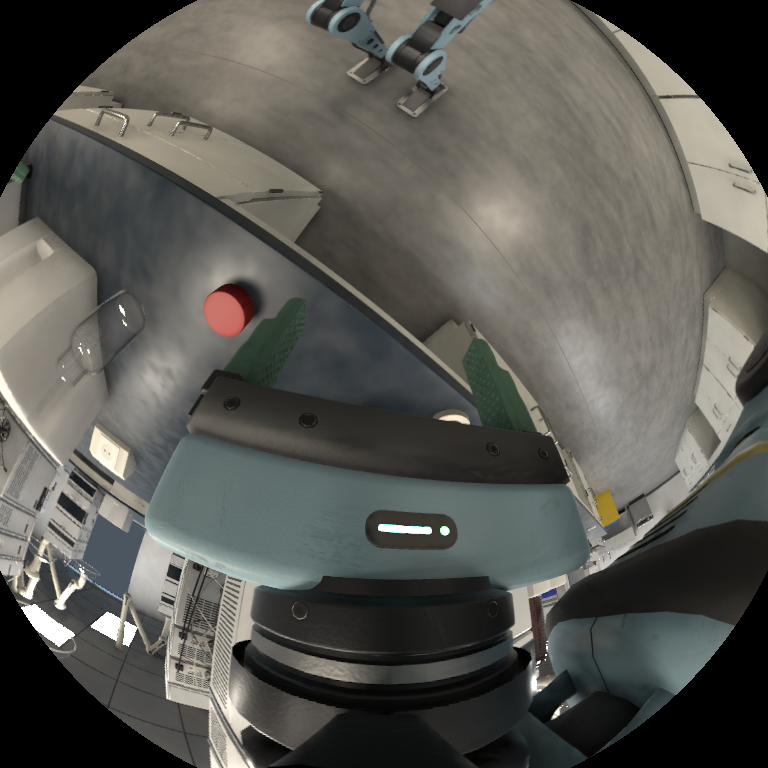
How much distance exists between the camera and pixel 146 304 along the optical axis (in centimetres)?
21.7

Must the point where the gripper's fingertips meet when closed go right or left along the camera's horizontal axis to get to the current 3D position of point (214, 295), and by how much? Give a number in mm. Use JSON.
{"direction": "left", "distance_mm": 165}

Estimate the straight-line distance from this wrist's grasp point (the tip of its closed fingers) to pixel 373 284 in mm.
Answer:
933

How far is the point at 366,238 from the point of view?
2.870 ft

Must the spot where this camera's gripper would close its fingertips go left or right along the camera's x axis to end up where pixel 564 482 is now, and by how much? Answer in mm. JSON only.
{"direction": "right", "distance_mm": 53}

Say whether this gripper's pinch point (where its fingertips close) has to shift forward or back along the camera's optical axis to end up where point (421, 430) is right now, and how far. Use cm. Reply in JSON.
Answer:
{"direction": "back", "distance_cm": 8.3}

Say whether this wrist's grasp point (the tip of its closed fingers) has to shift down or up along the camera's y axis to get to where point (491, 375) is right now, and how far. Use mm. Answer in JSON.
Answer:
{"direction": "down", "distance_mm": 27}

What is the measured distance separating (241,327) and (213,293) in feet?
0.149

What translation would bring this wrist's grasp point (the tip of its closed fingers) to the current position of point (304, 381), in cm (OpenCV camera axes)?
(-9.8, 2.8, 14.7)

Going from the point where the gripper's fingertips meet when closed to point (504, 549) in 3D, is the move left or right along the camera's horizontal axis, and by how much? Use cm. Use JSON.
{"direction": "right", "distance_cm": 2.3}

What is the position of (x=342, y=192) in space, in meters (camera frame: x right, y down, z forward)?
(-0.152, -0.701, 0.752)

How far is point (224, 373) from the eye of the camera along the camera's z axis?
0.248 feet

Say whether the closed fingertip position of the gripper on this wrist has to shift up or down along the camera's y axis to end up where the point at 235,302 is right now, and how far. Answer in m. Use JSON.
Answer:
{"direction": "up", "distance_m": 0.045}

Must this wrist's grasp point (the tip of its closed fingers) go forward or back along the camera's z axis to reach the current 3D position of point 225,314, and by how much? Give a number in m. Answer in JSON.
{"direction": "forward", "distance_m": 0.063}

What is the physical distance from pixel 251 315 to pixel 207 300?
0.050 m

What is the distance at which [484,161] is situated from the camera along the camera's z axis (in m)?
0.641

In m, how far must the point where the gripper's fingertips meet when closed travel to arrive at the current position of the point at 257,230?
0.170

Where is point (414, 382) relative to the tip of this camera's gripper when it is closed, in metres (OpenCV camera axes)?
(0.032, 0.030, 0.144)

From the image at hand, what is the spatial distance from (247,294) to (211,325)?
0.051 meters

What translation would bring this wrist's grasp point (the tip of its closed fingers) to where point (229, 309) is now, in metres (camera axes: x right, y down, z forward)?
(-0.152, -0.040, 0.060)
